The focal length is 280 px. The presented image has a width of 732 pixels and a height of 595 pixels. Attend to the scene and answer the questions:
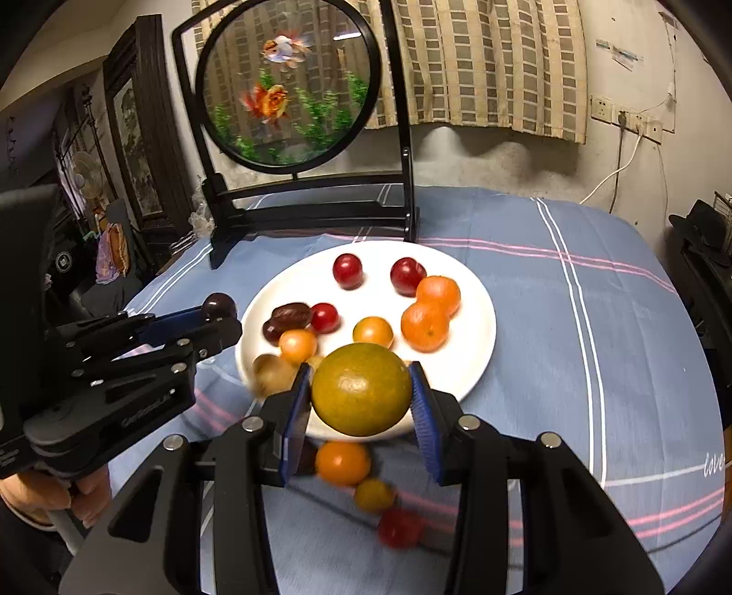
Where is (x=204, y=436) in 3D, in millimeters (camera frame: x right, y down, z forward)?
(-149, 130, 211)

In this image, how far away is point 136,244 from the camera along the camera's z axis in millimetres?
1458

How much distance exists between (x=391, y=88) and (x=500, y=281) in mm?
723

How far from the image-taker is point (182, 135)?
110.7cm

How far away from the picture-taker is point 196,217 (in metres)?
1.137

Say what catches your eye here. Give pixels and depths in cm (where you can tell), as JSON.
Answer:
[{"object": "blue striped tablecloth", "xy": [618, 321]}, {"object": "larger yellow-green citrus fruit", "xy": [362, 389], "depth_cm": 9.6}]

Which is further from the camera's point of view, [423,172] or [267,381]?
[423,172]

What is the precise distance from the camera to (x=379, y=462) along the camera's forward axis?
0.191m

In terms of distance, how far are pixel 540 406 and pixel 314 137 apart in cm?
41.4

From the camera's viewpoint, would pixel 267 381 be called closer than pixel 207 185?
Yes

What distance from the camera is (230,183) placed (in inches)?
49.26

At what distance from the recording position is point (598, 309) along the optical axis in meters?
0.236

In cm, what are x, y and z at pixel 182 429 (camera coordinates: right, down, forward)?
(-18.1, 13.2, 21.9)

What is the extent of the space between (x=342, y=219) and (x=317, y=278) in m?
0.120

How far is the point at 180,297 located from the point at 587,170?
47.42 inches

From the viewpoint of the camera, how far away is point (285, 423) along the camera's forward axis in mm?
76

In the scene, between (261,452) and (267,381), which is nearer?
(261,452)

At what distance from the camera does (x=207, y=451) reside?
0.212ft
